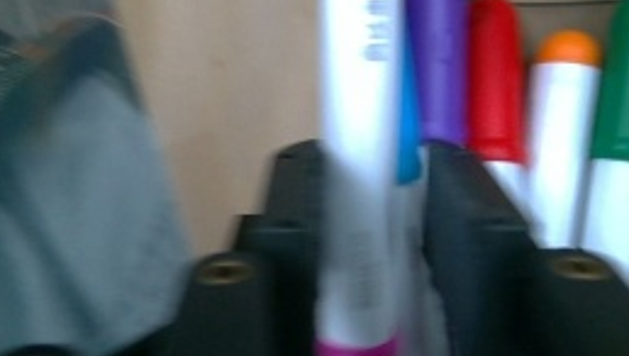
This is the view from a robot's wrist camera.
> Is the magenta marker at pixel (359, 135) at a shallower depth than the point at (520, 96)? Reply YES or NO.
YES
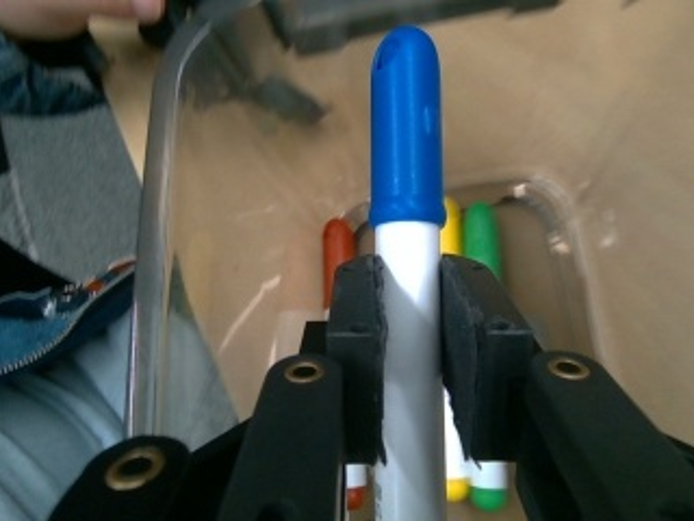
> Is the point at (63, 198) at a shallower depth than the blue marker at pixel (406, 140)? Reply YES or NO.
NO
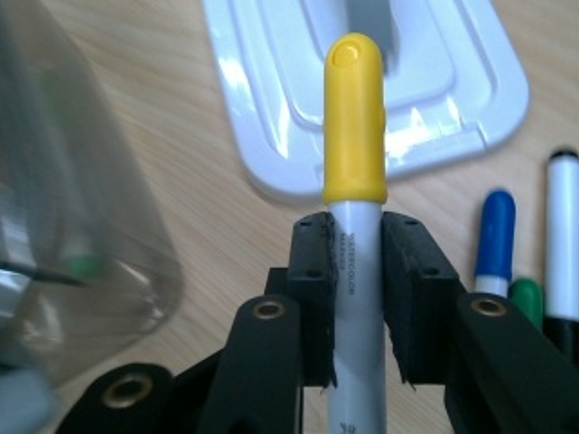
> Is the point at (181, 169) at a shallower depth than the marker at pixel (355, 181)? Reply YES or NO.
NO
